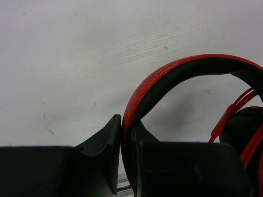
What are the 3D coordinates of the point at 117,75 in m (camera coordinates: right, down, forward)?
(-0.027, -0.044, 0.283)

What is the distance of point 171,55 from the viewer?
0.922ft

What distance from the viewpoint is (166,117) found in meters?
0.297

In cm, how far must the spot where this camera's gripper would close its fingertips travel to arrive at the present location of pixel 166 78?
5.5

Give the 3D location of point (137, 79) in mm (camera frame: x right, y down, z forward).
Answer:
(8, -38, 285)

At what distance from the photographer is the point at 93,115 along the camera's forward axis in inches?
11.50

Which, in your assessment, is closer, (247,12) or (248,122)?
(248,122)

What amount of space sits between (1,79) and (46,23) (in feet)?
0.413

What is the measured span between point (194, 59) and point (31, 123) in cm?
29.5

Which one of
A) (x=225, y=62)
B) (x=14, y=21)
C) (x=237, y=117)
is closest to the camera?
(x=225, y=62)

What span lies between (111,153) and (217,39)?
0.287m

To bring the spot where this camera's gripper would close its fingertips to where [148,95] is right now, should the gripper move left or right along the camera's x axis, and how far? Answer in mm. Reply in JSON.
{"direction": "right", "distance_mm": 17}

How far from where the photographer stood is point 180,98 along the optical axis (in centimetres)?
29.3

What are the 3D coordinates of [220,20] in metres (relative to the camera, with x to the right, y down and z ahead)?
(0.152, -0.139, 0.275)

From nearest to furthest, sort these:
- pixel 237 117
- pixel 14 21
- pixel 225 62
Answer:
pixel 225 62 < pixel 237 117 < pixel 14 21

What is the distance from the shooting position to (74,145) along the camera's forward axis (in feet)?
0.981

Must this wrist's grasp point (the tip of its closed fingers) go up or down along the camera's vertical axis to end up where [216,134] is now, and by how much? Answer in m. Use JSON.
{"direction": "down", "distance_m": 0.020}

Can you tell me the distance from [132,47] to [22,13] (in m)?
0.190

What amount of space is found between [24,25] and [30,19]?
0.56 inches

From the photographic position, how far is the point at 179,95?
29.2 cm

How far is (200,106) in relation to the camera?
0.296 meters

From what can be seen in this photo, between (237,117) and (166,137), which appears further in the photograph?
(166,137)

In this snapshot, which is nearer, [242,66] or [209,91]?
[242,66]

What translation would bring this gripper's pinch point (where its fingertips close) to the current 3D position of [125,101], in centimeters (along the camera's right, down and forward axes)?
(-0.7, -1.4, 14.1)

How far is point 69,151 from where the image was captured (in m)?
0.040

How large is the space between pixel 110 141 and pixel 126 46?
222 mm

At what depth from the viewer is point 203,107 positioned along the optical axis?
0.297m
